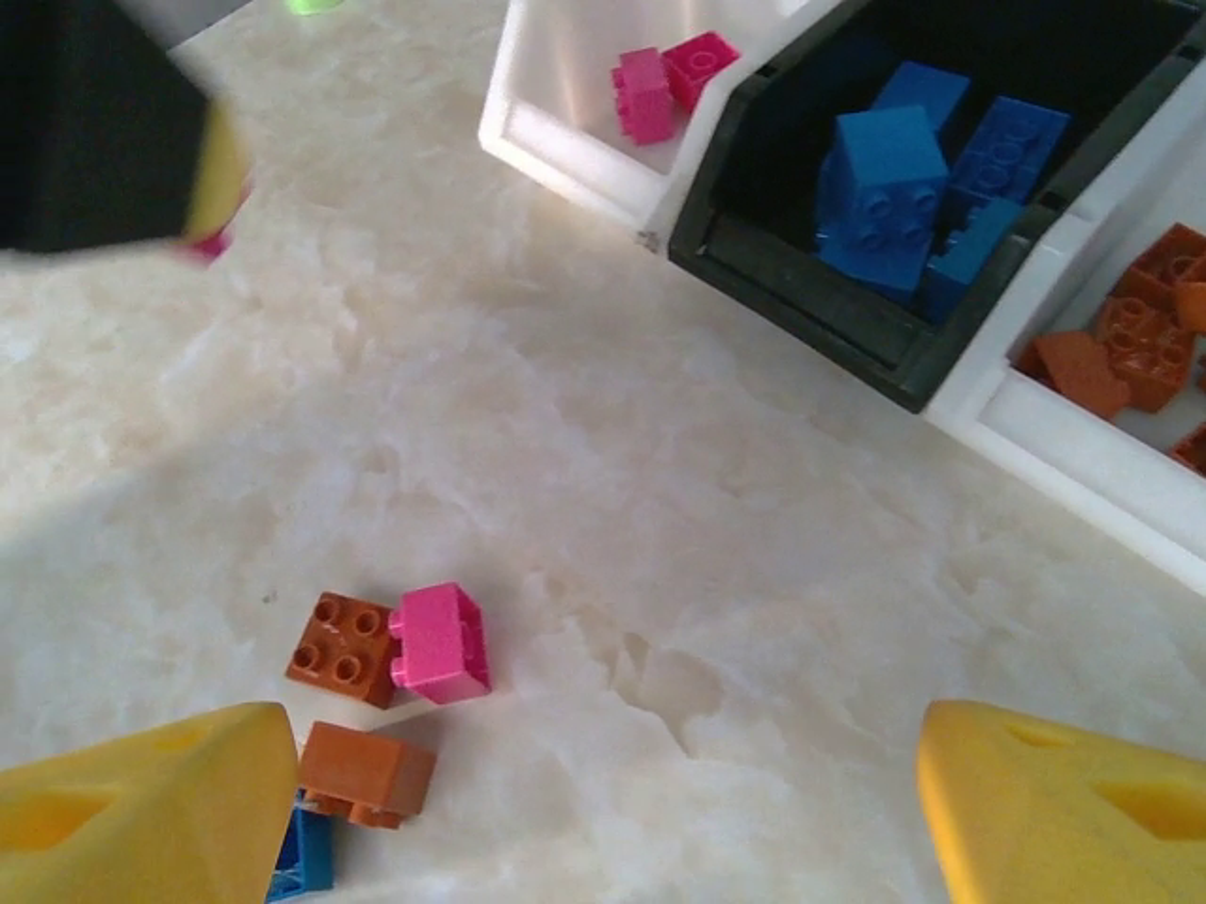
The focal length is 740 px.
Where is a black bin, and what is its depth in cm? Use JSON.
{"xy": [1103, 61], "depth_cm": 29.4}
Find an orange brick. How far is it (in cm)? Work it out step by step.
Position in the image: (345, 650)
Opposite edges: (337, 692), (365, 602)
Size in the image = sqrt((365 - 337)**2 + (692 - 602)**2) = 94 px
Physical size ~ 3.1 cm
Depth = focal length * physical size / size in the image = 740 * 3.1 / 94 = 24.4 cm
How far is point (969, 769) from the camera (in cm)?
8.2
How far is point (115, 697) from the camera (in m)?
0.273
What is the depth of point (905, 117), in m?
0.272
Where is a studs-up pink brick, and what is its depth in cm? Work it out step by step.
Position in the image: (441, 663)
Opposite edges: (429, 587), (444, 703)
Size in the image = sqrt((444 - 429)**2 + (703 - 587)**2) = 117 px
Physical size ~ 4.0 cm
Depth = focal length * physical size / size in the image = 740 * 4.0 / 117 = 25.3 cm
